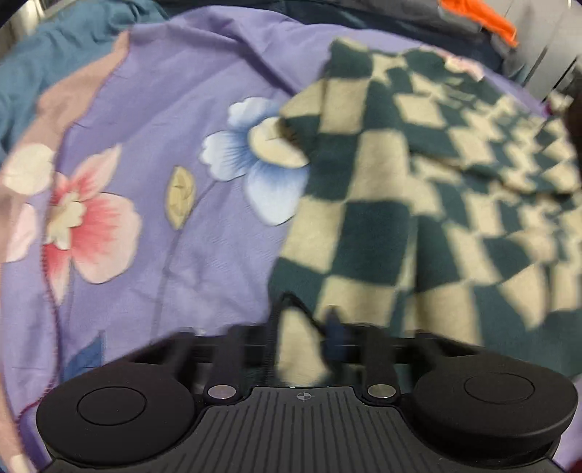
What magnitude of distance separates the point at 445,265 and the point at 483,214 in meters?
0.099

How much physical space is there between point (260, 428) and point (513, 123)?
0.506 metres

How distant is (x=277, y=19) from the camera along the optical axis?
1.142 ft

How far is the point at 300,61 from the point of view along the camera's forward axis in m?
0.291

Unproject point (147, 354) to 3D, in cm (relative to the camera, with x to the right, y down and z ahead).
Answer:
(-5.2, 3.6, 7.7)

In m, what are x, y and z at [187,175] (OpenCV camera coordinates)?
(-0.097, -0.062, 0.213)

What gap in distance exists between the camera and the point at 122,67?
24.9cm

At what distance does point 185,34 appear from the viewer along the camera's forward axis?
0.266 m

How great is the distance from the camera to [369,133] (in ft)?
0.698

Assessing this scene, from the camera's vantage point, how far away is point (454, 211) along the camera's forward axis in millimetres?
212

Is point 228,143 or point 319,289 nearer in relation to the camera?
point 319,289

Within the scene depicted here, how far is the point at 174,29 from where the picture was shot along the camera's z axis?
0.860 ft

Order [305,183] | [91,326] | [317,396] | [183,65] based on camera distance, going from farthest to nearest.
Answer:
[183,65] → [305,183] → [91,326] → [317,396]

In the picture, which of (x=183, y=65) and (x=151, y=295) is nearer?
(x=151, y=295)

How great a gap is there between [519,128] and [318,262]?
424mm

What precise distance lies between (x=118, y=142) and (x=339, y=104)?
22.5cm

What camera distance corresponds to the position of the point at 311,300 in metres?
0.174

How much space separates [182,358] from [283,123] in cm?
23.5

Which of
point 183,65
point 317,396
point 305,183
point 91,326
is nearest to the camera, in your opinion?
point 317,396

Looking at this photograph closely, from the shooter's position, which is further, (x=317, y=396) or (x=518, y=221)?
(x=518, y=221)

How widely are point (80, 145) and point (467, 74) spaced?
0.556 m

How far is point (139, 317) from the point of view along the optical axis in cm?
16.2

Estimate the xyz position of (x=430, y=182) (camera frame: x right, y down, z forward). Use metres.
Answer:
(0.119, -0.059, 0.223)
